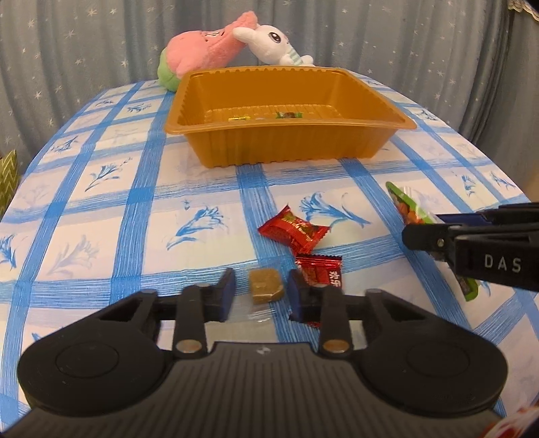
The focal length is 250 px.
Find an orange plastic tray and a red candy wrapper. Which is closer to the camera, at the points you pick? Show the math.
Orange plastic tray: pixel (347, 120), depth ≈ 22.7 cm
Red candy wrapper: pixel (287, 228), depth ≈ 18.4 cm
Depths: 18.4 < 22.7
Closer: red candy wrapper
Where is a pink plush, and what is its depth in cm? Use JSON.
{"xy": [195, 49], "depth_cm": 40.2}
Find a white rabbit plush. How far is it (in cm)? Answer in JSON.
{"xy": [266, 41], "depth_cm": 40.8}
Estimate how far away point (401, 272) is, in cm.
17.4
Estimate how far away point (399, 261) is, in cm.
18.2
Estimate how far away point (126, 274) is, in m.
0.169
